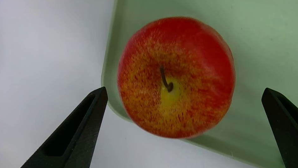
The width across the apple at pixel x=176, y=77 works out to 2.8 inches.
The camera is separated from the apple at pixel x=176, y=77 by 4.6 inches.
